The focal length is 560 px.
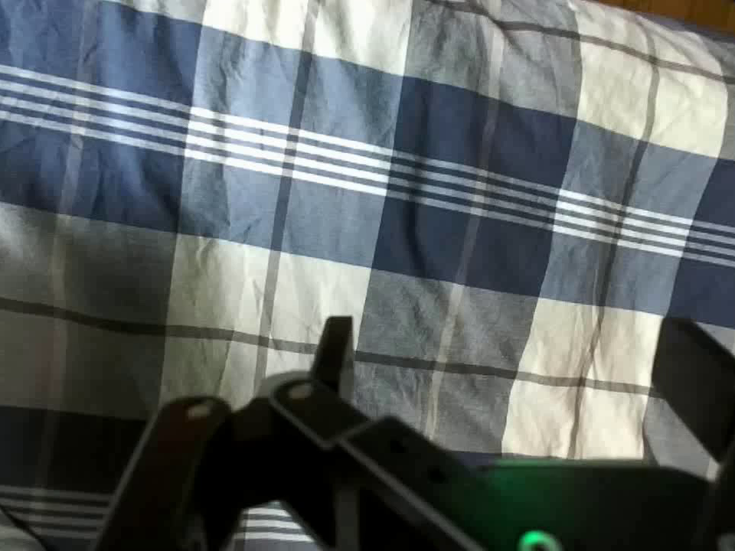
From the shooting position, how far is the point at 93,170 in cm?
44.2

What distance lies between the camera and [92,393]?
0.470 metres

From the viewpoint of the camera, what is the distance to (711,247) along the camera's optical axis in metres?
0.535

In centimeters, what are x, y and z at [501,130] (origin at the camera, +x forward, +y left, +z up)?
(48.0, -11.5, 12.5)

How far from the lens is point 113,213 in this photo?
0.450 metres

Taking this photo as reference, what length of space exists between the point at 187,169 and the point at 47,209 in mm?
108

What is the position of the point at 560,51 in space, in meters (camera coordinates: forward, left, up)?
(0.482, -0.168, 0.195)

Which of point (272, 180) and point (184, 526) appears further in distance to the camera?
point (272, 180)

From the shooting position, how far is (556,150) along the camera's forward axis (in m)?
0.491

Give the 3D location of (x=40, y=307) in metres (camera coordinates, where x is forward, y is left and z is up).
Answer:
(0.451, 0.255, -0.025)

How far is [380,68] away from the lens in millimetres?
459

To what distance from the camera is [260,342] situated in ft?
1.586

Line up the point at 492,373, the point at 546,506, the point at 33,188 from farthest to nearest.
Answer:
the point at 492,373
the point at 33,188
the point at 546,506

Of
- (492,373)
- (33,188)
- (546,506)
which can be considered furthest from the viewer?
(492,373)

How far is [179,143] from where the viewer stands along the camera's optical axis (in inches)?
17.62

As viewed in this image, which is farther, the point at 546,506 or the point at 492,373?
the point at 492,373

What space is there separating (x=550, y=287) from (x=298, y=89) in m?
0.281

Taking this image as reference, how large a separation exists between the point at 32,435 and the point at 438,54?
0.454 meters

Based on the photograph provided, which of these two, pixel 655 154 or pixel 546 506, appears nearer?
pixel 546 506

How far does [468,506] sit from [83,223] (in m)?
0.446

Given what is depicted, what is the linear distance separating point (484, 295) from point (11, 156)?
15.39 inches

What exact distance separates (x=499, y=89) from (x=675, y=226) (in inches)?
8.69

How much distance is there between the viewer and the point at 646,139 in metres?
0.505
